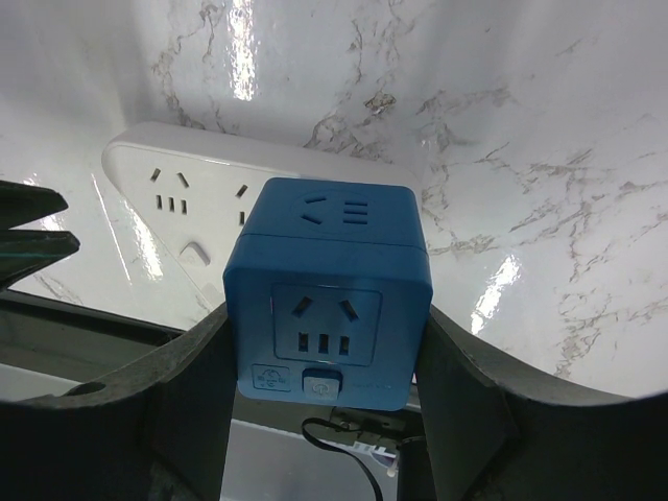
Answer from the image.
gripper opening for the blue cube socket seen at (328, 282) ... 57 millimeters
